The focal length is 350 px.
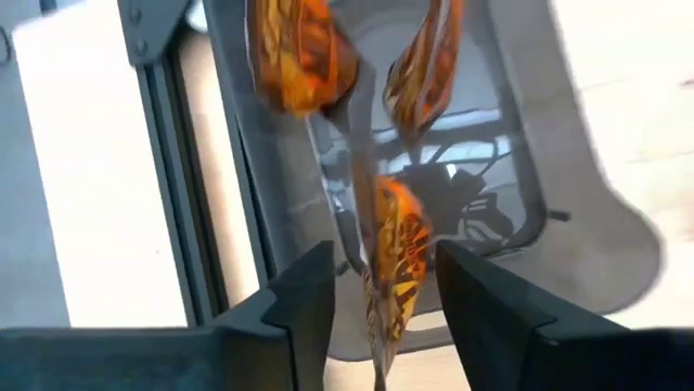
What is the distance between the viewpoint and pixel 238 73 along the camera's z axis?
0.22 metres

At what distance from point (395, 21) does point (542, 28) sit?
83 mm

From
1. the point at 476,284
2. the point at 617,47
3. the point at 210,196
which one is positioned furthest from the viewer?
the point at 210,196

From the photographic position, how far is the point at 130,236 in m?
0.25

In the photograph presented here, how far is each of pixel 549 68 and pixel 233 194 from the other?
205mm

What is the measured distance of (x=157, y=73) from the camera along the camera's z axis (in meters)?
0.22

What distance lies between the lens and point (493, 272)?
8.0cm

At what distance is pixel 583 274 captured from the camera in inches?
7.76

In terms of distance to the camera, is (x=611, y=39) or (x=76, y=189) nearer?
(x=611, y=39)

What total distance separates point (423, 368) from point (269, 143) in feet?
0.56

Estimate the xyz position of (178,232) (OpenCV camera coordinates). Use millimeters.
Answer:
(-109, 21, 222)

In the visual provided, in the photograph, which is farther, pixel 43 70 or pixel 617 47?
pixel 43 70

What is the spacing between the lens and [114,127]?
24.8 cm

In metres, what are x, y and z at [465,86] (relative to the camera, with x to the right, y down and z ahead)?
(0.068, -0.066, 0.204)

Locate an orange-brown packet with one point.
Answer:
[396, 255]

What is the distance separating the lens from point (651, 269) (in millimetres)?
191

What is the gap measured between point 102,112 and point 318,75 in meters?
0.18

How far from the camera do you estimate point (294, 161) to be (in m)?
0.22
